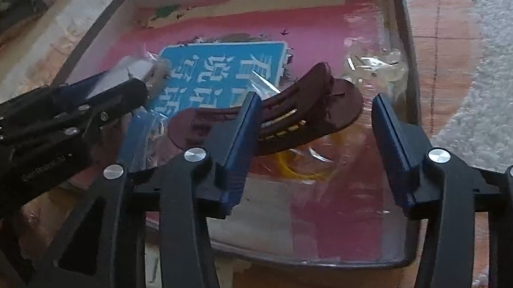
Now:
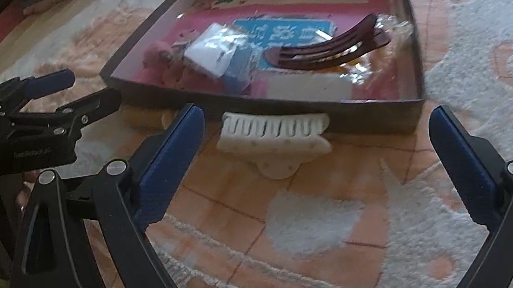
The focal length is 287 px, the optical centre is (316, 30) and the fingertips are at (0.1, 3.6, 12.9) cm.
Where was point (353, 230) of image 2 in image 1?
out of view
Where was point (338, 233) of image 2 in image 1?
out of view
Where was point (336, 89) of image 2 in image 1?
[265, 209]
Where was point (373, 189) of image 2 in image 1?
out of view
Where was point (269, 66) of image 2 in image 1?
[175, 147]
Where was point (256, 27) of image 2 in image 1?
[185, 59]
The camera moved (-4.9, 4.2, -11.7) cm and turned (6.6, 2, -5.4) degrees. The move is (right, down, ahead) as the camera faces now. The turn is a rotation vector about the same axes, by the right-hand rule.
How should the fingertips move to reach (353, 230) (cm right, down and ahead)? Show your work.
Same point in image 1: out of view, so can't triangulate
Depth ≈ 13.8 cm
Right of the camera ≈ 2.2 cm
Down from the camera ≈ 11.9 cm
Offset = (right, down, depth) - fingertips = (2.2, 11.9, 13.8) - (0.1, 3.6, 12.9) = (2.1, 8.3, 0.9) cm
Between the fingers? no
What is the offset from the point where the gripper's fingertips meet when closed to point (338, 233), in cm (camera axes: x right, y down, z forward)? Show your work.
Same point in image 1: out of view, so can't triangulate
Depth ≈ 13.7 cm
Right of the camera ≈ 1.3 cm
Down from the camera ≈ 12.0 cm
Offset = (right, down, depth) - fingertips = (1.3, 12.0, 13.7) - (0.1, 3.6, 12.9) = (1.2, 8.4, 0.8) cm
Between the fingers? no
